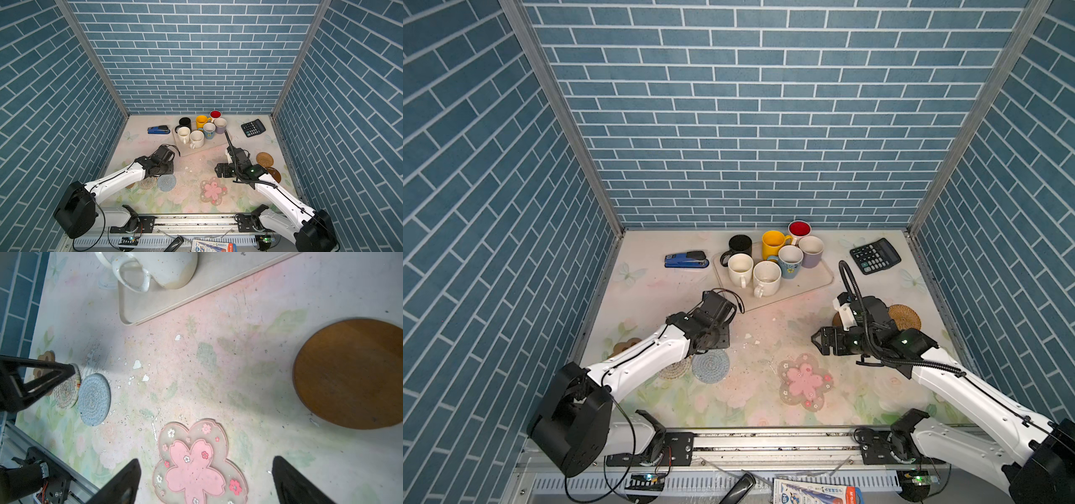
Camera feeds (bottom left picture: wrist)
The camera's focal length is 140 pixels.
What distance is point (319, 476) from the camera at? It's about 161 millimeters away.
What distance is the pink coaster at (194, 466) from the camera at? It's about 216 millimeters away.
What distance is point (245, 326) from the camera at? It's about 206 millimeters away.
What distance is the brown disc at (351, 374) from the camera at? It's about 151 millimeters away.
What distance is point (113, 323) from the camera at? It's about 318 millimeters away.
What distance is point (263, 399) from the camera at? It's about 189 millimeters away.
